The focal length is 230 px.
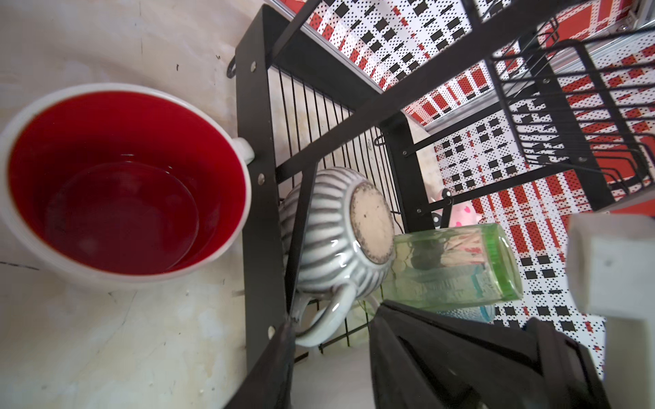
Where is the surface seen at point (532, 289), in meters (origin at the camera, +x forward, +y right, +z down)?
(0.574, 0.504, 0.205)

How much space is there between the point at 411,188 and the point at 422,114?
0.424 m

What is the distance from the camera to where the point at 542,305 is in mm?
559

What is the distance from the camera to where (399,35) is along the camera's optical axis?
0.478 m

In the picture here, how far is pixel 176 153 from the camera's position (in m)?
0.146

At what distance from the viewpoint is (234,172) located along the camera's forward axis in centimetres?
13.5

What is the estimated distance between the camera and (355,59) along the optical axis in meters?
0.508

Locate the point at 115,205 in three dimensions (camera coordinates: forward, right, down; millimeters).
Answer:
(144, -136, 2)

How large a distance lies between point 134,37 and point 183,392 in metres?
0.249

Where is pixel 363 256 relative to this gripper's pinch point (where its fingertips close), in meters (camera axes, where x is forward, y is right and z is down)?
(0.058, 0.021, -0.017)

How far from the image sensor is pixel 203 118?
0.122m

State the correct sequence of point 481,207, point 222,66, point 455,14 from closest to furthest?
point 222,66, point 455,14, point 481,207

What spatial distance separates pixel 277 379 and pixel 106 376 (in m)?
0.129

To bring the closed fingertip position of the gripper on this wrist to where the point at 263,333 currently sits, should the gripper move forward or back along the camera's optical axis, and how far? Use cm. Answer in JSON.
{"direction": "forward", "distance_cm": 5.2}

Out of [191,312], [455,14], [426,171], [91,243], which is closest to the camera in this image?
[91,243]

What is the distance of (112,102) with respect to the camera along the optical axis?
10.1cm

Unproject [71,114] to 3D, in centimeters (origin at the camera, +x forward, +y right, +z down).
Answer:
(9.1, -10.3, -3.3)

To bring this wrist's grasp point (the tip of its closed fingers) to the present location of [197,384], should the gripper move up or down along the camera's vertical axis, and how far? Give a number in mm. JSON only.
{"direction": "down", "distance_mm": 64}

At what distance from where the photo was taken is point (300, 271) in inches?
6.02

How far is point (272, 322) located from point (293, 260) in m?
0.038

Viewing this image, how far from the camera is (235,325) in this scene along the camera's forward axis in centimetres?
18.0

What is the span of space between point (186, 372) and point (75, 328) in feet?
0.214

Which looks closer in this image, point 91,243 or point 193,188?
point 91,243

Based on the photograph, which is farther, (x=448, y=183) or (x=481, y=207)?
(x=448, y=183)

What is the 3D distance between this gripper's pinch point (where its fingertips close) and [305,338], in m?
0.054

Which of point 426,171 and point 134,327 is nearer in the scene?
point 134,327

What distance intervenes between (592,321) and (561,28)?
597 millimetres
